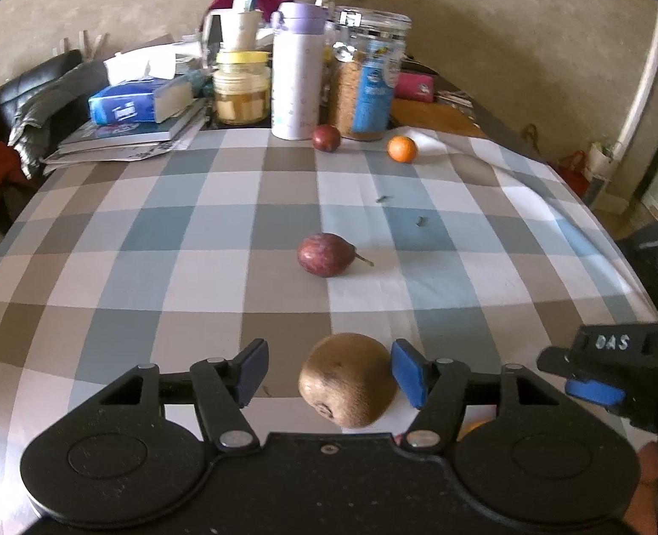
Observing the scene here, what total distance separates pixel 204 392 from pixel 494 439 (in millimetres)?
74

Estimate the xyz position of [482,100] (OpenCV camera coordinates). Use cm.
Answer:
(81.8, -89.5, 138.5)

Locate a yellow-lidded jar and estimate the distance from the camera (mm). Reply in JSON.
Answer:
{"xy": [241, 88], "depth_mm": 384}

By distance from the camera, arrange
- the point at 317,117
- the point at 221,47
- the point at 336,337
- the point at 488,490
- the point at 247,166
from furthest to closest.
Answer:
the point at 221,47, the point at 317,117, the point at 247,166, the point at 336,337, the point at 488,490

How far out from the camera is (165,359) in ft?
0.607

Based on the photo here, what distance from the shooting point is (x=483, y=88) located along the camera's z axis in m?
1.336

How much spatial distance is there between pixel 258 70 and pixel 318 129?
0.457 ft

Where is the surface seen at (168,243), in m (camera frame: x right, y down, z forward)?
(-0.142, -0.022, 0.255)

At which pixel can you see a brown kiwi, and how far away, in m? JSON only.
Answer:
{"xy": [348, 379], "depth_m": 0.148}

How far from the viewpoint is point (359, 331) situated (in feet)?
0.709

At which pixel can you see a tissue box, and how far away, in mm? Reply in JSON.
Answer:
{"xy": [137, 103], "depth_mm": 362}

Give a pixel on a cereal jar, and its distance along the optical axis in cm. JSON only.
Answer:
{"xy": [365, 79], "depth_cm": 34.5}

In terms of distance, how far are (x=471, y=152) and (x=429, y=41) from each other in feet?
3.904

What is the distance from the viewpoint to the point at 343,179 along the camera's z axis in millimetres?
343

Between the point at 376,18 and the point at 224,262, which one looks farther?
the point at 376,18

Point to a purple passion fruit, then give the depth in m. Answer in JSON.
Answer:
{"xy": [325, 260], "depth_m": 0.226}

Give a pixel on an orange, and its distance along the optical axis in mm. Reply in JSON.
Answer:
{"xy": [402, 148], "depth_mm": 371}

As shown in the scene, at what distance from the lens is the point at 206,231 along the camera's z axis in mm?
268

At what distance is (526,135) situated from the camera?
1.517 m

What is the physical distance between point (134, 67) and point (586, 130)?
7.765ft

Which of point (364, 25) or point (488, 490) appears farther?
point (364, 25)

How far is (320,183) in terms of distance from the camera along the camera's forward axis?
1.096 feet

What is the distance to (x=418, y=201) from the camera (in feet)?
1.082
